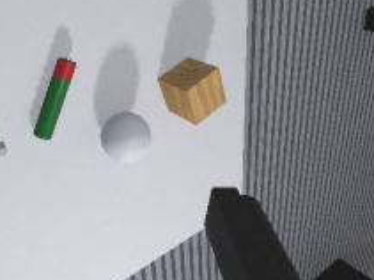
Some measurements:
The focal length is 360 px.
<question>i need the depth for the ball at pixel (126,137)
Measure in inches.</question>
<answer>Approximately 7.8 inches</answer>
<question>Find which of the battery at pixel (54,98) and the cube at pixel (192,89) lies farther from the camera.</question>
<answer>The cube</answer>
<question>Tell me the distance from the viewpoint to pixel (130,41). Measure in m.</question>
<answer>Approximately 0.205 meters</answer>
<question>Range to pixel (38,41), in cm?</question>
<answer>Approximately 16.6 centimeters</answer>
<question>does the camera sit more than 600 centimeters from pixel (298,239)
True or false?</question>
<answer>False</answer>
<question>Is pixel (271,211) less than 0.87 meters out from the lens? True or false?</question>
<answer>False</answer>
